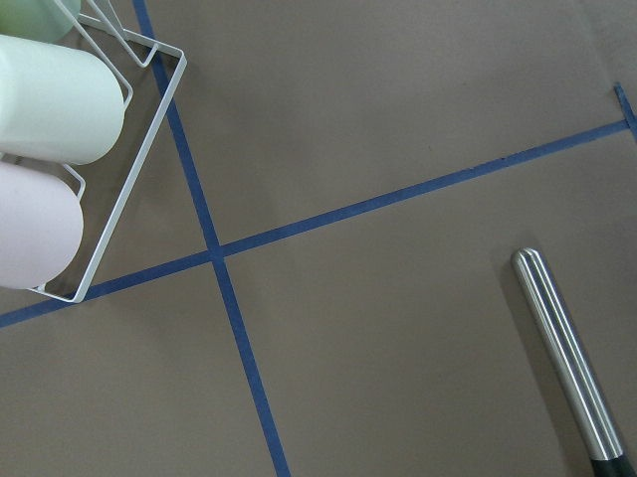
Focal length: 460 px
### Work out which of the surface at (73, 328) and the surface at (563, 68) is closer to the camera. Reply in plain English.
Between the surface at (563, 68) and the surface at (73, 328), the nearer to the camera turns out to be the surface at (73, 328).

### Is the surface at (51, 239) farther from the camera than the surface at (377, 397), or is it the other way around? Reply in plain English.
In this photo, of the surface at (51, 239) and the surface at (377, 397), the more distant one is the surface at (377, 397).

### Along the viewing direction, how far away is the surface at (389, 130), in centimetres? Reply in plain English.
The depth of the surface at (389, 130) is 41.0cm.

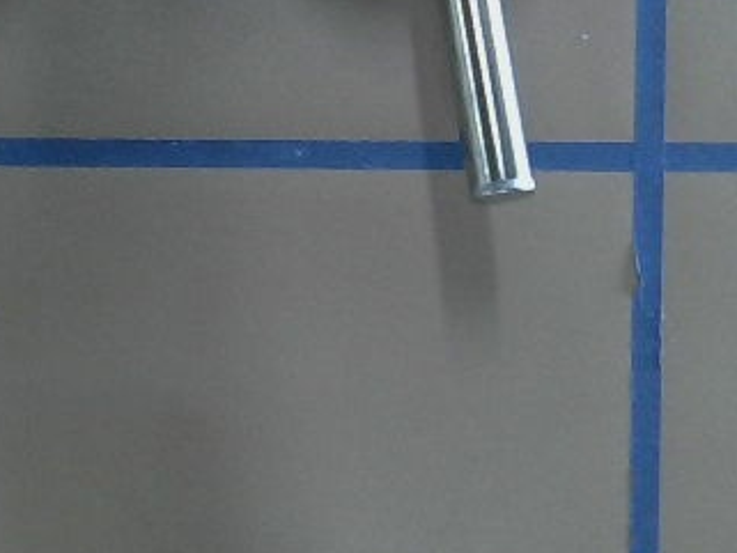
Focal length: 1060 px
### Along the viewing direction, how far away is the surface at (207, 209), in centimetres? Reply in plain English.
The depth of the surface at (207, 209) is 36.0cm.

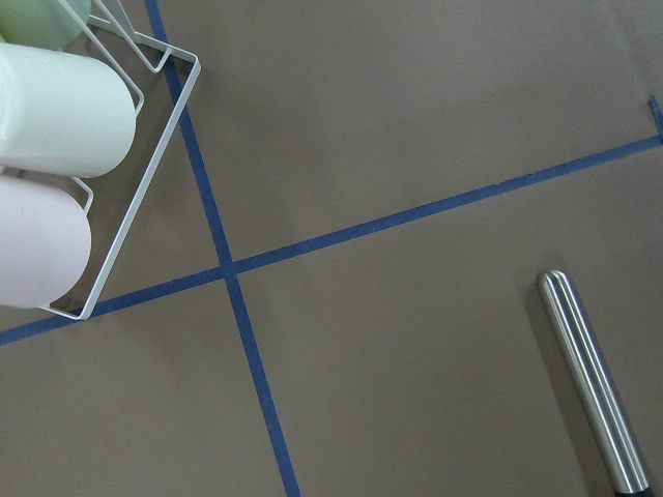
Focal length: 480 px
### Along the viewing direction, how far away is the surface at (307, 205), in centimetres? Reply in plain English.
The depth of the surface at (307, 205) is 39.2cm.

